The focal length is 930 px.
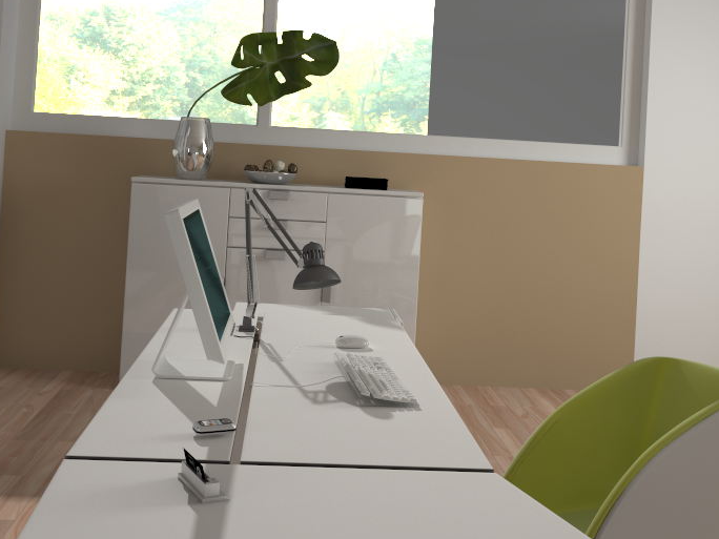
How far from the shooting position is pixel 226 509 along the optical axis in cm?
157

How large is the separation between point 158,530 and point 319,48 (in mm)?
3768

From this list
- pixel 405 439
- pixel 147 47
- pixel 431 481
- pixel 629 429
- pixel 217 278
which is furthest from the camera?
pixel 147 47

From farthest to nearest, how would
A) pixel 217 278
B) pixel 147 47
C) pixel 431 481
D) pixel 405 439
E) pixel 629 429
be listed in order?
pixel 147 47 > pixel 217 278 > pixel 629 429 > pixel 405 439 > pixel 431 481

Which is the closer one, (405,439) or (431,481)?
(431,481)

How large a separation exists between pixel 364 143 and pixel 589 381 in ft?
6.19

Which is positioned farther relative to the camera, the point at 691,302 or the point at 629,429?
the point at 691,302

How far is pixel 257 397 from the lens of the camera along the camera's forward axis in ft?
7.35

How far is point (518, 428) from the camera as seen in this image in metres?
4.64

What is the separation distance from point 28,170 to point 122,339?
110 centimetres

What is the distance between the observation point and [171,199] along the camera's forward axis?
479cm

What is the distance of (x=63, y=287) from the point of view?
5182mm

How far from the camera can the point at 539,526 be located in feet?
5.15

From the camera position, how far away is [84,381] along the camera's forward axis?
5.02 metres

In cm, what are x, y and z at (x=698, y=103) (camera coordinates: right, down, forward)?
(198, -96, 531)

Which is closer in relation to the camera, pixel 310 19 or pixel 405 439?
pixel 405 439

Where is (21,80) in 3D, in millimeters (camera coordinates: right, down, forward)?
(-1899, -1056, 5104)

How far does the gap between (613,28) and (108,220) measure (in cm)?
312

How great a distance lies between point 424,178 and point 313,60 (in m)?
0.93

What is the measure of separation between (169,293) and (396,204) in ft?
4.15

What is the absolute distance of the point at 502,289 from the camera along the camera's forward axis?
5366mm

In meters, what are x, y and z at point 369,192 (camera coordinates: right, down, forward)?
(0.05, -0.40, 4.86)

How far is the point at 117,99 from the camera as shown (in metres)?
5.17
